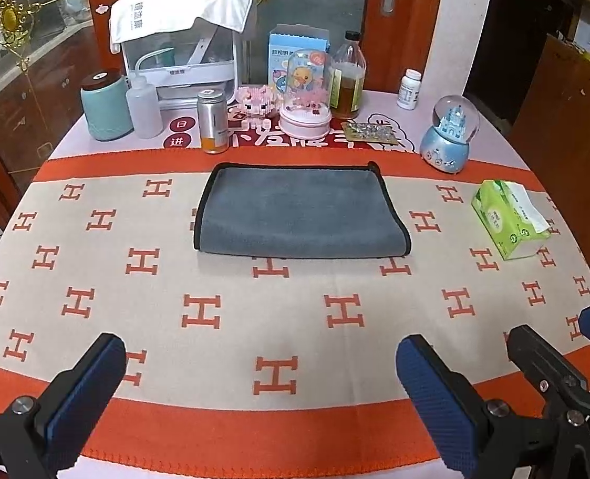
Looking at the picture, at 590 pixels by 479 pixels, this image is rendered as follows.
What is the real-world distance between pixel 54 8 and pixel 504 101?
3.413 m

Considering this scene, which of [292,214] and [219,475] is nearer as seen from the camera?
[219,475]

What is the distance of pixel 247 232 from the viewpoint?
0.424m

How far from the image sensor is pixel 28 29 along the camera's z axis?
0.546 meters

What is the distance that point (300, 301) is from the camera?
39.5 cm

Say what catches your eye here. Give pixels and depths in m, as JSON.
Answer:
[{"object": "orange-and-cream H-pattern cloth", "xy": [207, 310], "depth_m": 0.374}, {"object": "grey towel", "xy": [302, 211], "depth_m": 0.476}]

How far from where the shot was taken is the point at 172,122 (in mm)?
632

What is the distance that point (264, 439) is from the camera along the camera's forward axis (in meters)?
0.287

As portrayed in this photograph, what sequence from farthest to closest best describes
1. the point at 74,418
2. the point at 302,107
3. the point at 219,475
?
the point at 302,107 > the point at 219,475 > the point at 74,418

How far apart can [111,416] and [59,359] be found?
0.106m

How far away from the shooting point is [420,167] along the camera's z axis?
601 millimetres

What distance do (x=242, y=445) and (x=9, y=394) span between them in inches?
12.10

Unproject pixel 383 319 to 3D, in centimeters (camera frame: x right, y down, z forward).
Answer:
(11.3, 9.9, 38.9)

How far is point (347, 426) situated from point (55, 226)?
51.9cm

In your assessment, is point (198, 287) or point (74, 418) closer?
point (74, 418)

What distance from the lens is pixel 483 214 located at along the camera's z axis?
0.514 metres

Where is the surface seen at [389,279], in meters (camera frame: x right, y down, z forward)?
(0.129, 0.054, 0.428)

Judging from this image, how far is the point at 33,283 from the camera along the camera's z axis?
0.357 meters
